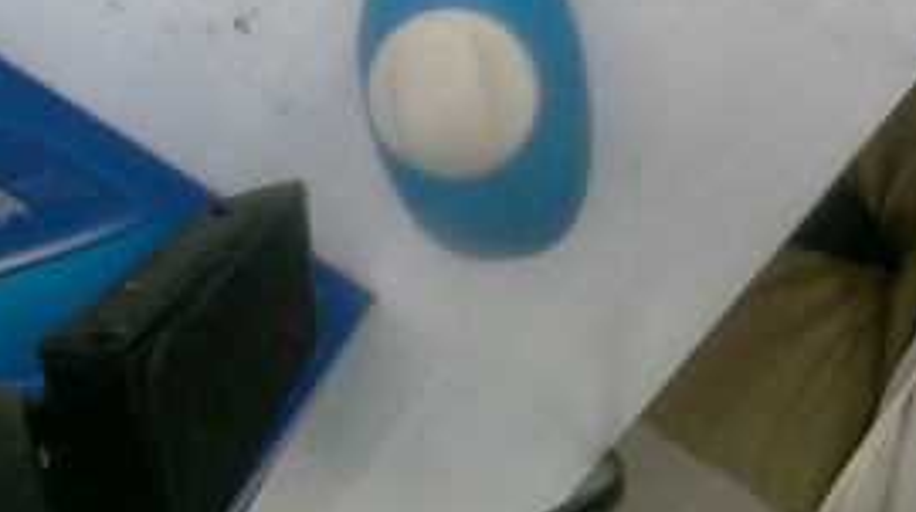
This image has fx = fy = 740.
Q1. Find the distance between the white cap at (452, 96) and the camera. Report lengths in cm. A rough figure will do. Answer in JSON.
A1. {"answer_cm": 13}

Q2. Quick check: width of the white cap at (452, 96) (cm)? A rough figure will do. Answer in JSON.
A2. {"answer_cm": 3}

